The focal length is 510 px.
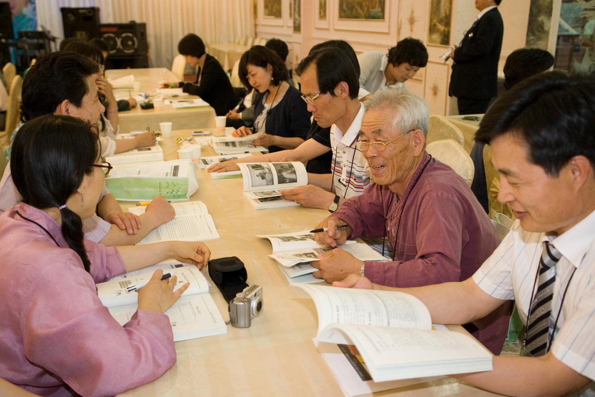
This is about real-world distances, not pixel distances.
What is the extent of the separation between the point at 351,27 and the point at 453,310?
6214 mm

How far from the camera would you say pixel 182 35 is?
33.9 ft

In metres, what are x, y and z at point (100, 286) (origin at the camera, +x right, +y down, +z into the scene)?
(-0.56, 0.25, 1.44)

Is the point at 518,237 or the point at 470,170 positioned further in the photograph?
the point at 470,170

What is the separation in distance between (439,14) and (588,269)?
4684mm

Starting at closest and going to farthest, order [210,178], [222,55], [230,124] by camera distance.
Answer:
[210,178] < [230,124] < [222,55]

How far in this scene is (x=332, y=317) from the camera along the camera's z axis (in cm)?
103

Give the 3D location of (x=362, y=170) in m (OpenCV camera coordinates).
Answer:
(0.30, -0.13, 2.32)

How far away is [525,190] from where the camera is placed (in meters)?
1.05

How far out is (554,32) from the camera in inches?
179

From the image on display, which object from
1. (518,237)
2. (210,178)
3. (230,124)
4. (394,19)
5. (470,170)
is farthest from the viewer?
(394,19)

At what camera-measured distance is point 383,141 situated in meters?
1.66

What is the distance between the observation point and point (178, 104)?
4469mm

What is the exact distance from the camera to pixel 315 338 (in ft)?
3.72

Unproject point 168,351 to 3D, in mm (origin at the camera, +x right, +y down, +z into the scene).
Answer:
(-285, 336, 1122)

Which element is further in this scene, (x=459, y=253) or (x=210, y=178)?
(x=210, y=178)

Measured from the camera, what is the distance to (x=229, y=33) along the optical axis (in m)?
10.7

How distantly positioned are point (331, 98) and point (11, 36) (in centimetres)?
830

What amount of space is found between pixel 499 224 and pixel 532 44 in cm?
361

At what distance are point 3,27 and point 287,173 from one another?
828 cm

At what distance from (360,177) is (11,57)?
8716mm

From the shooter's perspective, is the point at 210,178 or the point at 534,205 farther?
the point at 210,178

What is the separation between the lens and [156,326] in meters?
1.17
